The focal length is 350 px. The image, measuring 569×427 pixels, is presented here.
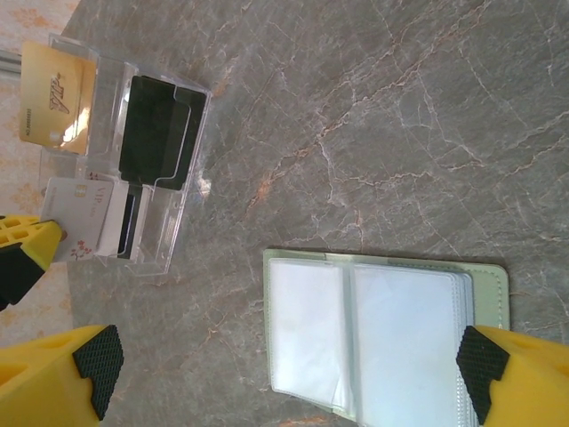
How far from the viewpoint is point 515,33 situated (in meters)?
0.150

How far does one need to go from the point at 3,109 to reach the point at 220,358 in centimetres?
67.3

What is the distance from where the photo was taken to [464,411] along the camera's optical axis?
171mm

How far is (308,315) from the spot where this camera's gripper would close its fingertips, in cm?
14.2

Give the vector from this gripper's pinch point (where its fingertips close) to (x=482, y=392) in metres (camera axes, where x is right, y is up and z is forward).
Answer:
(0.046, -0.009, -0.010)

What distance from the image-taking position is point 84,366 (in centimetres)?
7.8

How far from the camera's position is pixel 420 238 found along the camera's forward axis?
0.604 feet

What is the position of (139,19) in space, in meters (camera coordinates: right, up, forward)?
(-0.166, 0.214, 0.384)

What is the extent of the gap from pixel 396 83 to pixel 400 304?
12.0 centimetres

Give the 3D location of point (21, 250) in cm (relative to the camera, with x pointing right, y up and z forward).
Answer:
(-20.6, -3.1, 26.7)

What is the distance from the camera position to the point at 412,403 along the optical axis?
7.37 inches

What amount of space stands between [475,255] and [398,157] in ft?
0.207

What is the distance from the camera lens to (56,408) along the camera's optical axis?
2.72 inches

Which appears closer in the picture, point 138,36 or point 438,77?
point 438,77

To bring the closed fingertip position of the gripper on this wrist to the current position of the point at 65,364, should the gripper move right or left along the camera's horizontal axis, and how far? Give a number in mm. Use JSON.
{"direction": "left", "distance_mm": 47}

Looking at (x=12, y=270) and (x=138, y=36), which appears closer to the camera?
(x=12, y=270)

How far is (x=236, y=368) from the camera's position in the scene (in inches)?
11.81

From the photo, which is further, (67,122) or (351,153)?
(67,122)

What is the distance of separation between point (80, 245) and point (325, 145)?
0.265 metres

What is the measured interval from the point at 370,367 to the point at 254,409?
0.440 feet

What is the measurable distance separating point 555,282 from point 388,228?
7.9cm

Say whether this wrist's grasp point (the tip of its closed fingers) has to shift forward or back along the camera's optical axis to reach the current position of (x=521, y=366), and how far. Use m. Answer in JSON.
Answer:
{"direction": "back", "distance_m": 0.024}

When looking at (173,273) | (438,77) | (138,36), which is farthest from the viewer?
(138,36)

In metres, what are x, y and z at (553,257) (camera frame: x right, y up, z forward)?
(0.112, -0.020, 0.145)

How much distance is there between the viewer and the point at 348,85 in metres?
0.208

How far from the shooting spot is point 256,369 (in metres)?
0.281

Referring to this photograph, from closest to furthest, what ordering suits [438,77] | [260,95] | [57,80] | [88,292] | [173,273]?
[438,77]
[260,95]
[57,80]
[173,273]
[88,292]
